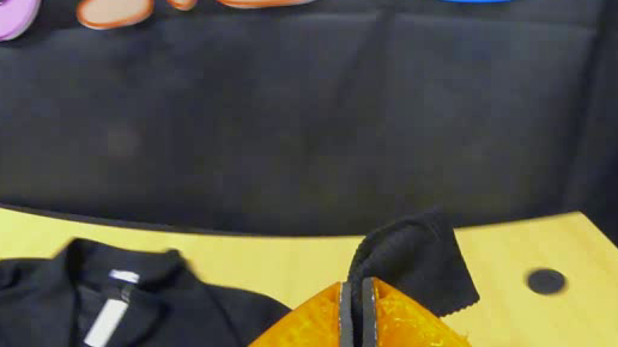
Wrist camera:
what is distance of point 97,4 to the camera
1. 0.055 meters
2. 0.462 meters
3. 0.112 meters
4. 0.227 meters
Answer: 2. 0.462 meters
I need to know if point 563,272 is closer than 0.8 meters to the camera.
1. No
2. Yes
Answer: 2. Yes
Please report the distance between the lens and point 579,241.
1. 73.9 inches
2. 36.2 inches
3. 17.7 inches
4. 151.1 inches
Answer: 3. 17.7 inches
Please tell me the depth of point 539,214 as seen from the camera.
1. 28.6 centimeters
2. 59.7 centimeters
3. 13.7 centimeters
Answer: 2. 59.7 centimeters
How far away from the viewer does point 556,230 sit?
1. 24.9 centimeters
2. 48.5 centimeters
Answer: 2. 48.5 centimeters
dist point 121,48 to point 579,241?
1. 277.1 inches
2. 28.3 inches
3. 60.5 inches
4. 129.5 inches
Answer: 2. 28.3 inches
